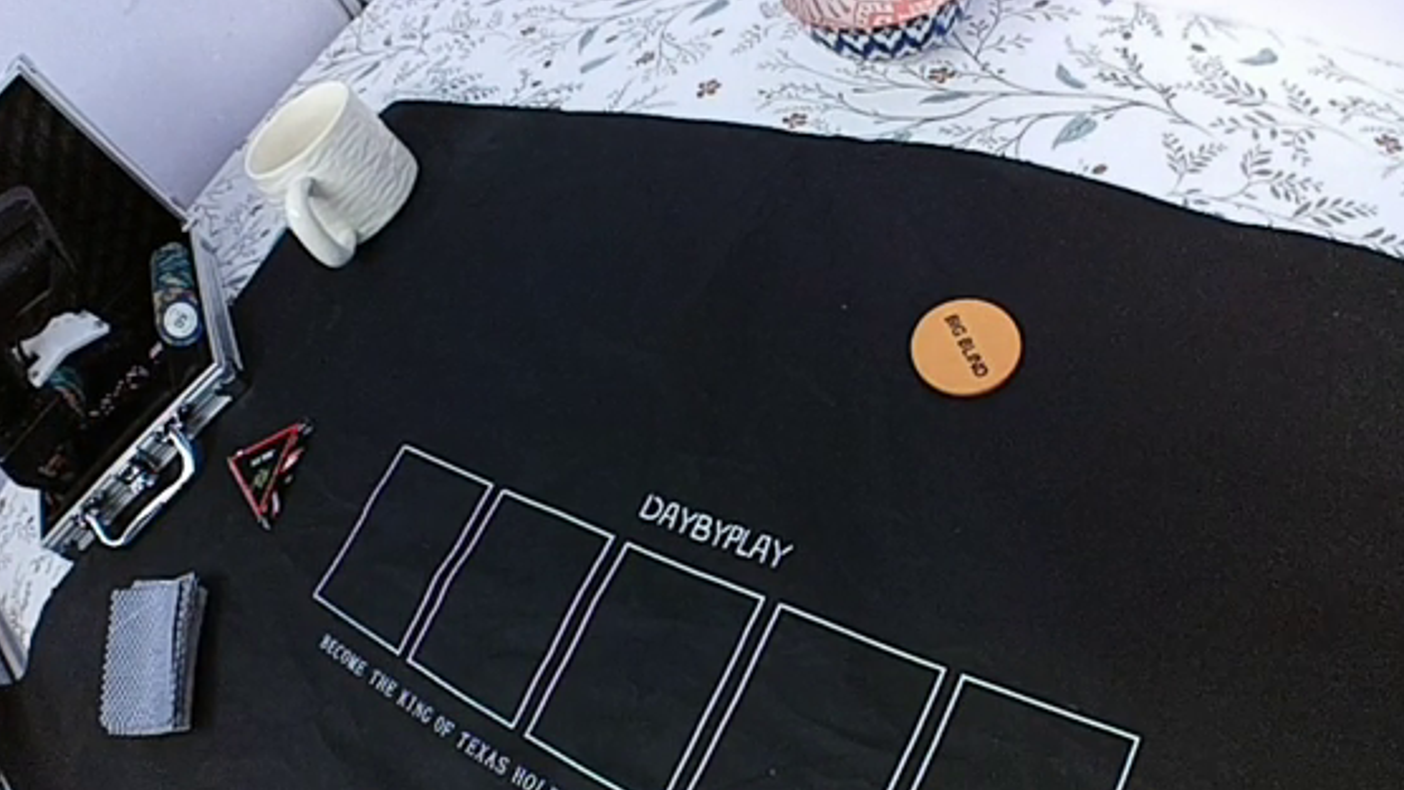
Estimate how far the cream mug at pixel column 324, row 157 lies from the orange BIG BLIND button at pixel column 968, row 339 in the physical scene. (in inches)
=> Straight line: 15.9 in.
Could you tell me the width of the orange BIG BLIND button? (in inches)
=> About 1.9 in.
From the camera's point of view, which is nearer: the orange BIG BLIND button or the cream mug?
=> The orange BIG BLIND button is nearer.
